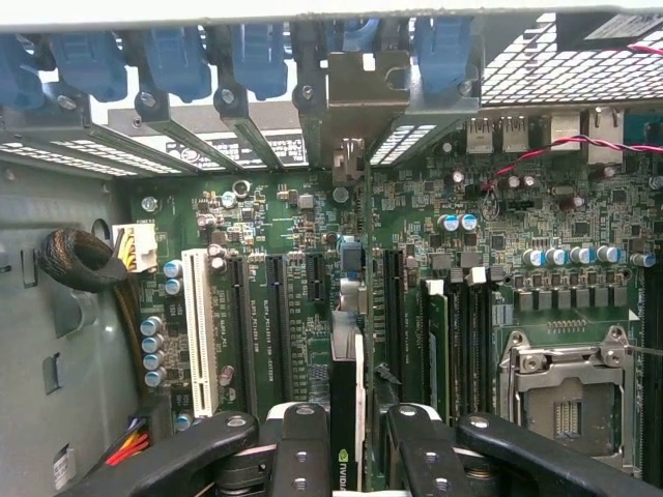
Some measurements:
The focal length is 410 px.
I'd like the distance from the camera to the green motherboard at pixel 518,239.
21.8 centimetres

Identify the one closer to the camera: the spot at pixel 130,74 or the spot at pixel 455,340.
the spot at pixel 130,74

In three-dimensional space, how far apart are the green motherboard at pixel 518,239 and the CPU socket at pixel 564,393?
9.0 centimetres

what depth is the CPU socket at pixel 564,393 at
22.3 centimetres

Judging from the image, how far is the spot at pixel 441,447 from the spot at pixel 337,288?
13.4 centimetres

Judging from the image, how far is the spot at pixel 130,74 from the spot at pixel 455,340?
19.0 centimetres

How far off is the spot at pixel 662,254 from whoever took this picture?
21.9 centimetres

